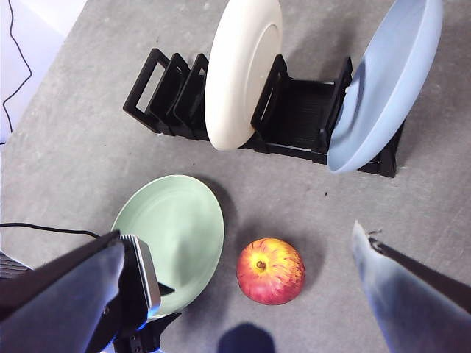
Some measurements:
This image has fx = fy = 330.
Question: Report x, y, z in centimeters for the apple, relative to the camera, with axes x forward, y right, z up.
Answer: (34.7, 3.0, -9.9)

